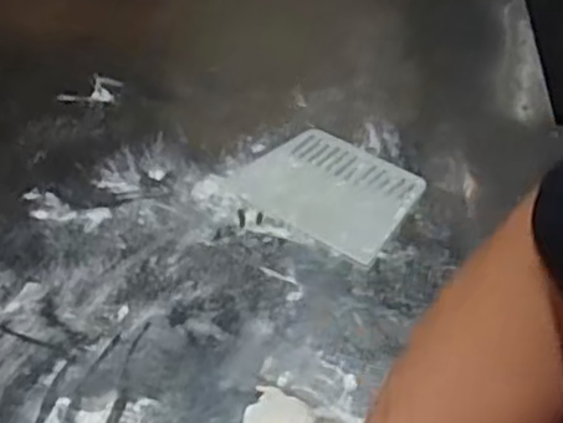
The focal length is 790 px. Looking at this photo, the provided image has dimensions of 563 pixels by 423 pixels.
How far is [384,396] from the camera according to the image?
325mm

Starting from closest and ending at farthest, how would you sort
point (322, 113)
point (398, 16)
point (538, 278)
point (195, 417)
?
point (538, 278)
point (195, 417)
point (322, 113)
point (398, 16)

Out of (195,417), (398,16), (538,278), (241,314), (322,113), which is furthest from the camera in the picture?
(398,16)

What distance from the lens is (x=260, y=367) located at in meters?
0.587

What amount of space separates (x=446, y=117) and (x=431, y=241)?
0.690ft

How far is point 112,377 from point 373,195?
0.886 feet

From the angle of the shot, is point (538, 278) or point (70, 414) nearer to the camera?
point (538, 278)

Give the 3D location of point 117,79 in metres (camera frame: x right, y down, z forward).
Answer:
(-0.175, -0.143, 0.858)

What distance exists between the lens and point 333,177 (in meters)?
0.727

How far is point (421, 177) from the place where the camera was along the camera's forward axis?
701mm

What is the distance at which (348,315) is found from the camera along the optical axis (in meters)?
0.611

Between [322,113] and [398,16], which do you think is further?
[398,16]

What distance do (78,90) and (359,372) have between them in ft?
1.550

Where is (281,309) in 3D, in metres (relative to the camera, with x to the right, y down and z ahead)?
(0.001, 0.076, 0.624)

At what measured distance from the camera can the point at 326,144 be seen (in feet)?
2.460

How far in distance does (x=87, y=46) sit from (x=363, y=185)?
38.7 cm

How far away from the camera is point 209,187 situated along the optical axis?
735 mm

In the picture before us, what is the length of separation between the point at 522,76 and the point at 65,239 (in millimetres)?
500

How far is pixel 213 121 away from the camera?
80.6cm

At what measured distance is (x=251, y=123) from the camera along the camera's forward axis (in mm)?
815

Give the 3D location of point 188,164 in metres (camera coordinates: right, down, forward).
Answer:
(-0.089, -0.045, 0.763)

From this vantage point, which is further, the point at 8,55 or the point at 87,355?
the point at 8,55

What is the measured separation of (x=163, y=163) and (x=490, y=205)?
309 millimetres
